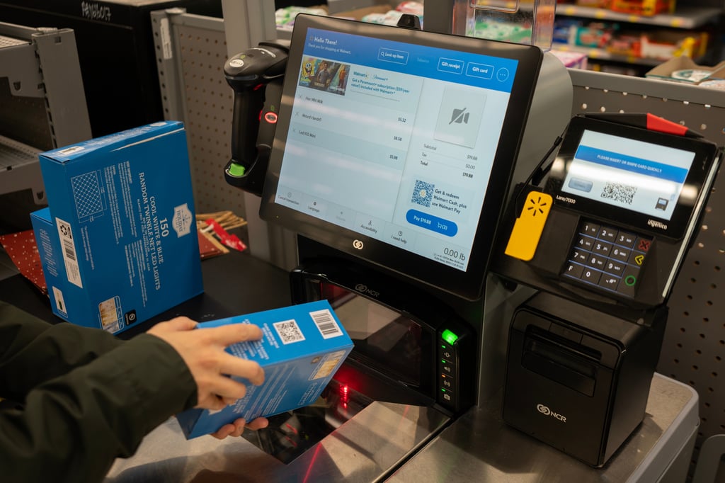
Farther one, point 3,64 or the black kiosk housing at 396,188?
point 3,64
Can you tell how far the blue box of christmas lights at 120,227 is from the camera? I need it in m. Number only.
1.4
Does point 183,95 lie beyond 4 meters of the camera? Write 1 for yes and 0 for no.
0
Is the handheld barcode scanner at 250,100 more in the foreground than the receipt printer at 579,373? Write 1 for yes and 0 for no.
0
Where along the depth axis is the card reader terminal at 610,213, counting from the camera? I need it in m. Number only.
1.1
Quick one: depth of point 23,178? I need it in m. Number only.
1.7
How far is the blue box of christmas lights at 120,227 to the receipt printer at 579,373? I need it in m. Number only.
0.7
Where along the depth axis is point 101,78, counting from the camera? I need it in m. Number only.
2.0
